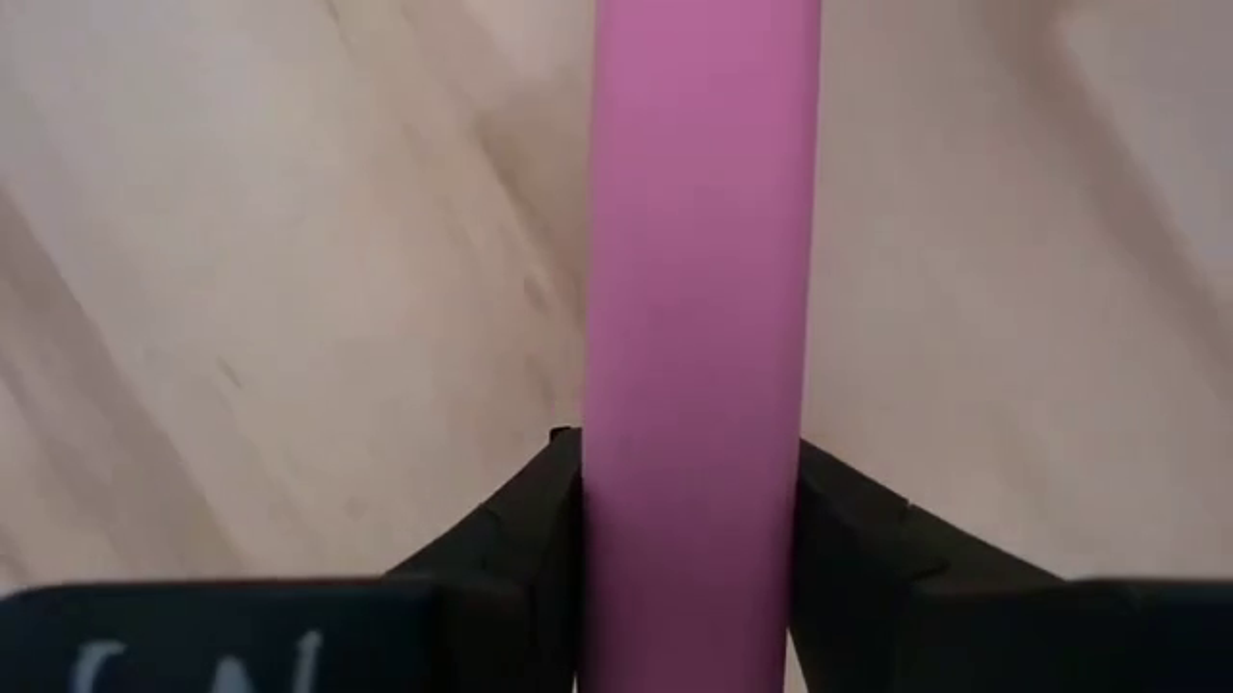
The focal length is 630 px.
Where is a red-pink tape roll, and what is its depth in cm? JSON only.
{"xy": [704, 60], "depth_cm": 8.5}
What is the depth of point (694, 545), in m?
0.081
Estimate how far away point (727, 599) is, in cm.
8.1
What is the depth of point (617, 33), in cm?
8.5
